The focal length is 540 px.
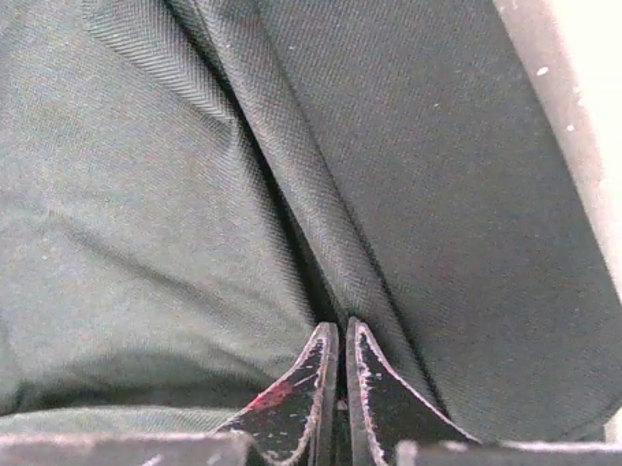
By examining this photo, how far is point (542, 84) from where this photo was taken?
0.637ft

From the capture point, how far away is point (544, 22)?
19.3 cm

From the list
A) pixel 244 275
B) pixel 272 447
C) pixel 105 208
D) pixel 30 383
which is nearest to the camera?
pixel 272 447

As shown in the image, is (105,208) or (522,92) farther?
(105,208)

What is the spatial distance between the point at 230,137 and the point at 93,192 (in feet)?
0.228

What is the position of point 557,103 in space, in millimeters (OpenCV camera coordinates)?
(90, -48, 192)

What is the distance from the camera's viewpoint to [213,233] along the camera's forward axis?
0.180 metres

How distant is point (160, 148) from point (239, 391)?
87 mm

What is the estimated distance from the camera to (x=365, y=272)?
143mm

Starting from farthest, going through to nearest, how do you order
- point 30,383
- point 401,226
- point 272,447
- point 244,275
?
point 30,383, point 244,275, point 401,226, point 272,447

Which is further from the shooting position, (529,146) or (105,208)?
(105,208)

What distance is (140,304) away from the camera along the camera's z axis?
202 millimetres

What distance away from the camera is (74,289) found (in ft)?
0.716

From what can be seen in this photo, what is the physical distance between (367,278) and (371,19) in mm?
69

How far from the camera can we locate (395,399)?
0.297 ft

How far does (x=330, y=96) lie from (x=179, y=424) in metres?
0.127

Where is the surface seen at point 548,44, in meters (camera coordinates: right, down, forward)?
(0.087, -0.069, 0.192)

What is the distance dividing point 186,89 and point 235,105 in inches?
0.71

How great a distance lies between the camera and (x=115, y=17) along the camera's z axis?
0.175 m

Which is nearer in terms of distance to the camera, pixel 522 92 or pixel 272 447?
pixel 272 447

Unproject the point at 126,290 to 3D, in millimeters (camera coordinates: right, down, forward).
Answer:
(-68, 21, 205)

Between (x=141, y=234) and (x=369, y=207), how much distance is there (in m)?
0.092

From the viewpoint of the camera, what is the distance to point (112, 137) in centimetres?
19.7
